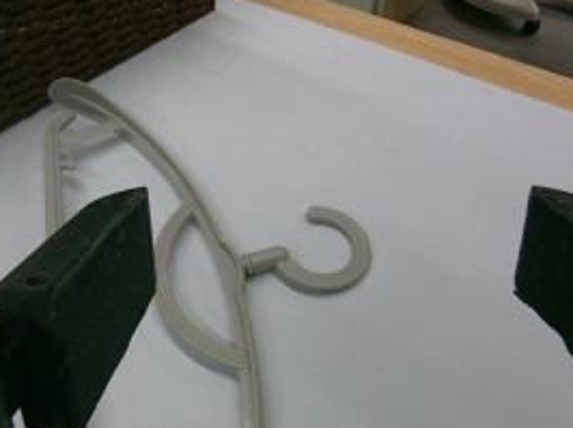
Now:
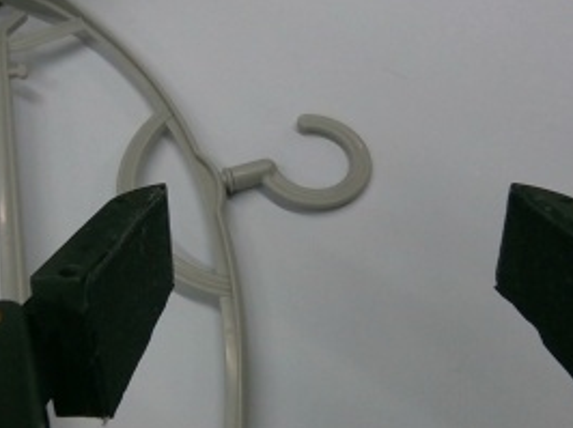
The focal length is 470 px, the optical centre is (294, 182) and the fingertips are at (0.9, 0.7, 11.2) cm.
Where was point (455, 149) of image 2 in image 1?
[446, 238]
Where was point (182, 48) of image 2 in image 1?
[207, 144]
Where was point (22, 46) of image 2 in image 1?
[71, 141]
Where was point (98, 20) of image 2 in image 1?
[135, 119]
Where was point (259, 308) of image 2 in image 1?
[273, 380]
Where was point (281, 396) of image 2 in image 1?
out of view
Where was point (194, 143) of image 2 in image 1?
[218, 230]
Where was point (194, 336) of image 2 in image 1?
[215, 405]
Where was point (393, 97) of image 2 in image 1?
[390, 191]
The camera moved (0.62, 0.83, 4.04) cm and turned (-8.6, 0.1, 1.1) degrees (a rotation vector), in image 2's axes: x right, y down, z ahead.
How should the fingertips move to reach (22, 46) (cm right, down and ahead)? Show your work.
Same point in image 1: (71, 141)
Lens distortion: small
Corrected for the turn = (71, 141) rotated by (8.6, -0.1, -1.1) degrees = (63, 73)
Parallax in x = 63 - 22 = 41 px
Pixels from centre = 63 - 294 = -231 px
Depth = (focal length · move right - pixels from centre · move ahead) / parallax = (470 · 0.62 - (-231) · 4.04) / 41 = (291.4 - (-933.24)) / 41 = 1224.64 / 41 = 29.9 cm
Right of the camera ≈ -17.5 cm
Down from the camera ≈ -8.7 cm
Offset = (right, down, depth) - fingertips = (-17.5, -8.7, 29.9) - (0.9, 0.7, 11.2) = (-18.4, -9.4, 18.7) cm
Between the fingers? no
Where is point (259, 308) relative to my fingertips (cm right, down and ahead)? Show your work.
Same point in image 1: (273, 380)
Lens distortion: small
Corrected for the turn = (273, 380) rotated by (8.6, -0.1, -1.1) degrees = (276, 302)
Parallax in x = 276 - 259 = 17 px
Pixels from centre = 276 - 294 = -18 px
Depth = (focal length · move right - pixels from centre · move ahead) / parallax = (470 · 0.62 - (-18) · 4.04) / 17 = (291.4 - (-72.72)) / 17 = 364.12 / 17 = 21.4 cm
Right of the camera = (x - centre x) · depth / focal length = (259 - 294) · 21.4 / 470 = -1.6 cm
Down from the camera = (y - centre y) · depth / focal length = (308 - 182) · 21.4 / 470 = 5.7 cm
Offset = (right, down, depth) - fingertips = (-1.6, 5.7, 21.4) - (0.9, 0.7, 11.2) = (-2.5, 5.0, 10.2) cm
Between the fingers? no
